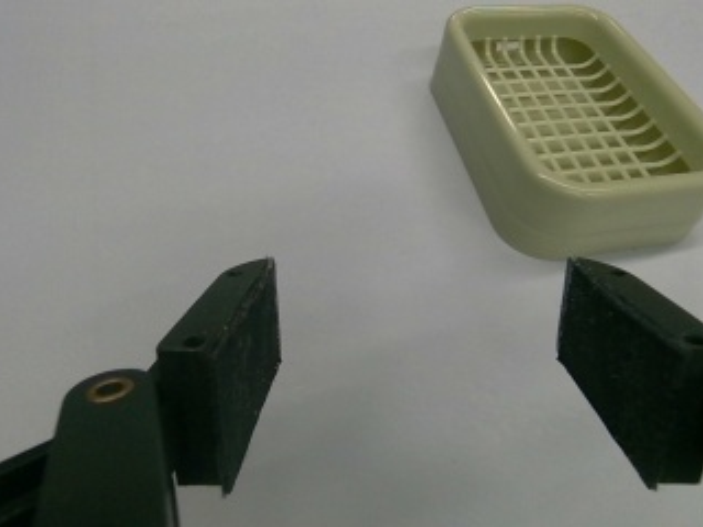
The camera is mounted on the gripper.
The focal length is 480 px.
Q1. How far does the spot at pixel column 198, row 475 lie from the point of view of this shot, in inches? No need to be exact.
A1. 3

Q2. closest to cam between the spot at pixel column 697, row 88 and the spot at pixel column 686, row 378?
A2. spot at pixel column 686, row 378

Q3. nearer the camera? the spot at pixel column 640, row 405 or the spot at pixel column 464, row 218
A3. spot at pixel column 640, row 405

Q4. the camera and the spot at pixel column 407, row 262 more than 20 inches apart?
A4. No.

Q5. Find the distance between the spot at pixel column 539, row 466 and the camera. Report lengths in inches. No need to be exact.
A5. 5

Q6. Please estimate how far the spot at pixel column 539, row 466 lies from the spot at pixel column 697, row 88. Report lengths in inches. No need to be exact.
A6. 9

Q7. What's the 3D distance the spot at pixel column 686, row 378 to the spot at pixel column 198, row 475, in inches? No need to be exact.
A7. 3

